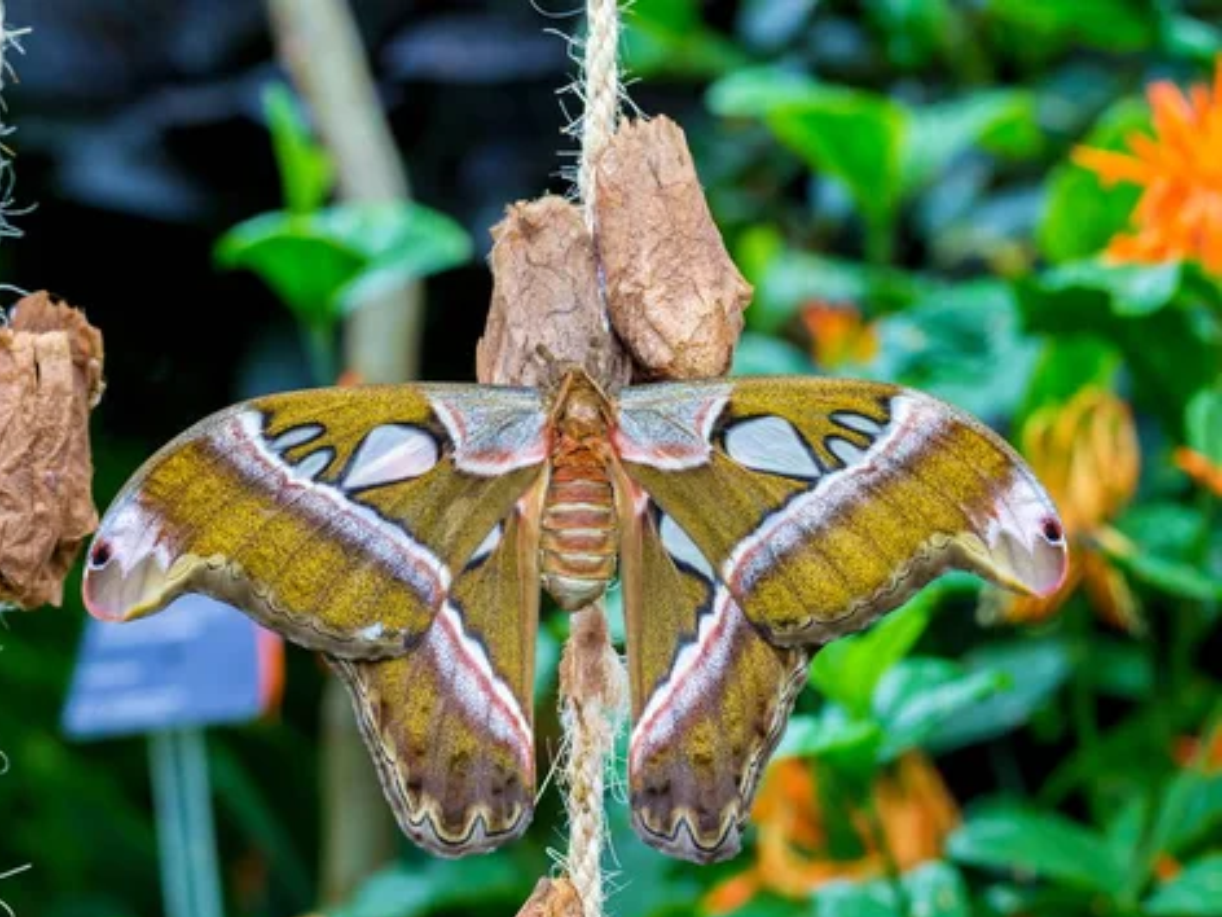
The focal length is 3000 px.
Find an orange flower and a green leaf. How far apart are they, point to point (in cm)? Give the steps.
Orange flower: at (809, 832), depth ≈ 99.5 cm
Green leaf: at (343, 255), depth ≈ 95.9 cm
Gap across the image ≈ 24.2 cm
Depth gap = 99.5 - 95.9 = 3.6 cm
Total distance = √(gap across the image² + depth gap²) = √(24.2² + 3.6²) = 24.5 cm
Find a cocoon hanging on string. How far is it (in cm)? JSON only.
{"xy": [29, 457], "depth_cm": 59.1}
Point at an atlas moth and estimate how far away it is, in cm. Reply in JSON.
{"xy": [573, 516], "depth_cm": 58.6}
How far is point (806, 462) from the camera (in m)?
0.581
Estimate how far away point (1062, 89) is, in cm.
122.6
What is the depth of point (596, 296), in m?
0.591
